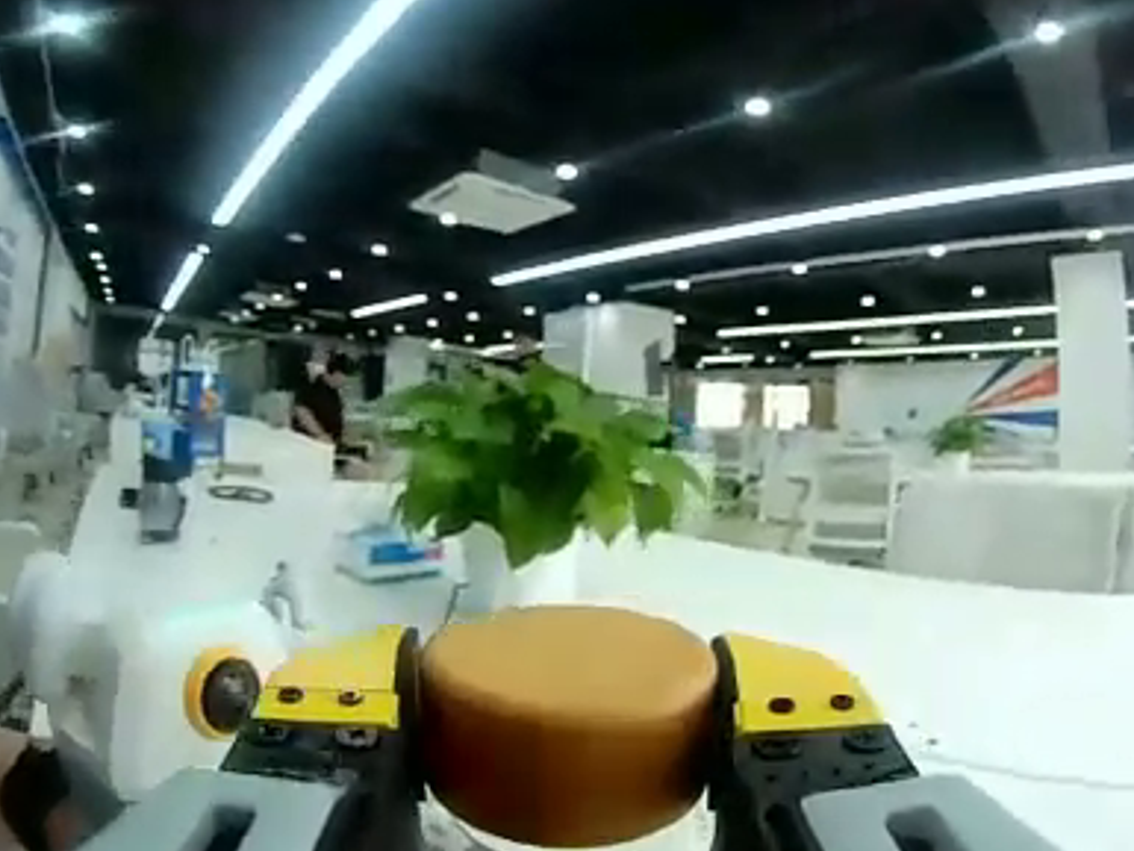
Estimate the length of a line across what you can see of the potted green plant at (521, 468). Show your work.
True size ≈ 24.8 cm
Edges: (431, 531), (617, 402)
Apparent size = √((617 - 431)² + (531 - 402)²) = 226 px
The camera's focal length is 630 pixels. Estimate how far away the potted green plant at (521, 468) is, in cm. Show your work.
Depth = focal length · true size / apparent size = 630 · 24.8 / 226 = 69.1 cm
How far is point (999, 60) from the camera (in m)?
2.31
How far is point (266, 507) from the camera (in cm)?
121.2
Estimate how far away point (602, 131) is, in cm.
361.5
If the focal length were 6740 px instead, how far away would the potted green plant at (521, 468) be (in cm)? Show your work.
Depth = focal length · true size / apparent size = 6740 · 24.8 / 226 = 739.6 cm
